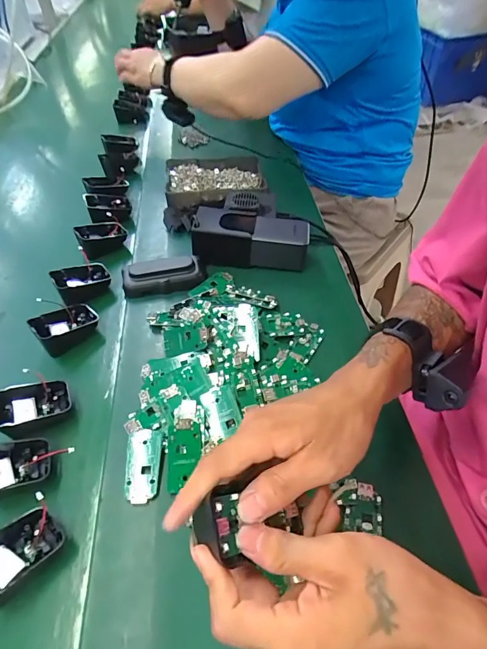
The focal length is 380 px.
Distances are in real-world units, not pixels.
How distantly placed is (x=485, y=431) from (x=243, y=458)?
24.5 centimetres

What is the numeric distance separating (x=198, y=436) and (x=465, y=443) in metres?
0.258

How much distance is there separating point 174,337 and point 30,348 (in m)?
0.203

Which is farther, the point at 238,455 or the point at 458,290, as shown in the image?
the point at 458,290

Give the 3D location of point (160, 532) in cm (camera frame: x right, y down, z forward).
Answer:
(-6.8, 17.0, 30.3)

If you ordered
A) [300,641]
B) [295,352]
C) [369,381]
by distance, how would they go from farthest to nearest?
[295,352]
[369,381]
[300,641]

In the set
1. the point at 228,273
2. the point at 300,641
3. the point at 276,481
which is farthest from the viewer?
the point at 228,273

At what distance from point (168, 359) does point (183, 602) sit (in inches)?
8.48

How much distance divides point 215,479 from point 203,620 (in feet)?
0.418

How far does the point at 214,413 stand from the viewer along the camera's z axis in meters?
0.354

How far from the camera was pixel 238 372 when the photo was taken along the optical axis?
38.6 cm

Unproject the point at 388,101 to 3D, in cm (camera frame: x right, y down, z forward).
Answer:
(27.2, -41.8, 70.9)

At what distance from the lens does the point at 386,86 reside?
0.697 meters

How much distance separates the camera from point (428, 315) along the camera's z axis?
344 mm

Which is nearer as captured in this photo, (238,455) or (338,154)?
(238,455)

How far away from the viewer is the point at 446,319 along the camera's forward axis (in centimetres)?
34.9

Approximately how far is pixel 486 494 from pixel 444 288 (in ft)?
0.632

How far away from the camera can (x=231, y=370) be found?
1.265ft

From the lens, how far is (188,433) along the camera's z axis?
1.136 feet

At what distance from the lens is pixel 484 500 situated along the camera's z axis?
0.333 meters

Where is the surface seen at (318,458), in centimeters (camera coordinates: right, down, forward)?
(4.6, 8.3, 22.8)

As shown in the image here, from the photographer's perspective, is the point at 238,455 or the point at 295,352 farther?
the point at 295,352

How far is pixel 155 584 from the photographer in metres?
0.280
